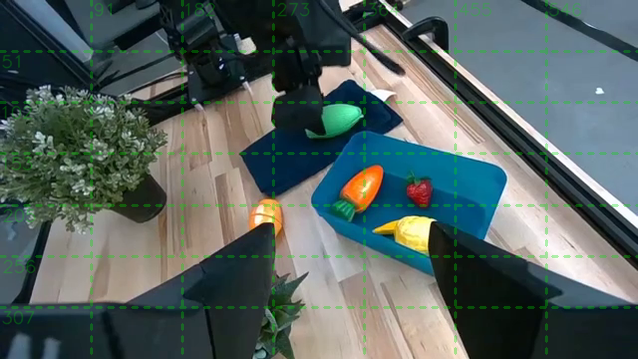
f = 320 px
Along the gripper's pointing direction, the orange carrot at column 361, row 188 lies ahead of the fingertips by 11 inches.
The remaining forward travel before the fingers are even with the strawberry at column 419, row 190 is 10 inches.
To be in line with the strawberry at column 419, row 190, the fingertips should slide 4 inches to the right.
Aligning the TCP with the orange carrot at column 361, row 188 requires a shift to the right.
